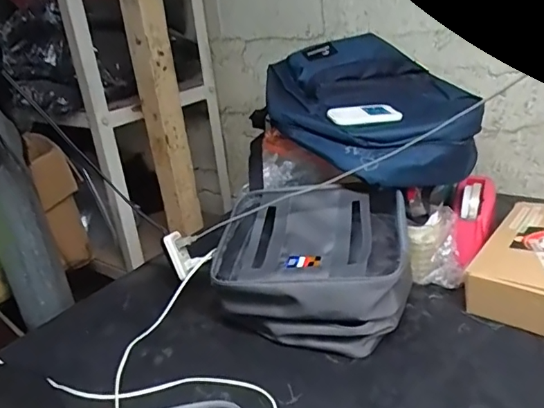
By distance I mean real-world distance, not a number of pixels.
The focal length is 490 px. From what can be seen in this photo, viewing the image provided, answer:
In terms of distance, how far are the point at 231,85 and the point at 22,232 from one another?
76.2 cm

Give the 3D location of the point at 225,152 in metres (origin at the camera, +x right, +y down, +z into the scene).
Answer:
(-0.150, -0.168, 1.610)

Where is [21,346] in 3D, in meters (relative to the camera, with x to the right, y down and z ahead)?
(-0.384, 0.218, 0.756)

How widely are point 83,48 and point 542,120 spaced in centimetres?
102.7

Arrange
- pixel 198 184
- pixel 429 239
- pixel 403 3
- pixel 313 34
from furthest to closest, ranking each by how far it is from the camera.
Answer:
pixel 198 184 → pixel 313 34 → pixel 403 3 → pixel 429 239

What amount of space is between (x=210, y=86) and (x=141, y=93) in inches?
15.36

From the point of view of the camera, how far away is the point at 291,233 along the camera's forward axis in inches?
29.86

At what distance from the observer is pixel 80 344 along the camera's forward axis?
76.6 cm

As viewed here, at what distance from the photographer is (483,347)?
0.678m

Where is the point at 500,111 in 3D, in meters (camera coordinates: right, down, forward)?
(0.499, -0.202, 1.081)

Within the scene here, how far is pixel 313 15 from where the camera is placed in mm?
1251

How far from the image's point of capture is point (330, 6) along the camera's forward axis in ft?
3.997

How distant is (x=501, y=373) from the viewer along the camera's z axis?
62.9 centimetres

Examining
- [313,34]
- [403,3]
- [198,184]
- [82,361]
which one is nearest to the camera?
[82,361]

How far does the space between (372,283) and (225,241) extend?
25.4 centimetres

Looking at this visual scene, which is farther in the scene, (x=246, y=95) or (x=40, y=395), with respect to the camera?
(x=246, y=95)

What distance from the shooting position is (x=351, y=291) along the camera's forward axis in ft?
2.080

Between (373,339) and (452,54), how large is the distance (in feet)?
2.382

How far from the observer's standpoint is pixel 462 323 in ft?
2.373

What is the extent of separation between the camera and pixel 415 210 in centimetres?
83.6

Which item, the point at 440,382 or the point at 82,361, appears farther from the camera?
the point at 82,361

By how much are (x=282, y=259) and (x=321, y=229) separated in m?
0.080

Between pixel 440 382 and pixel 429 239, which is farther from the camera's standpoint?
pixel 429 239
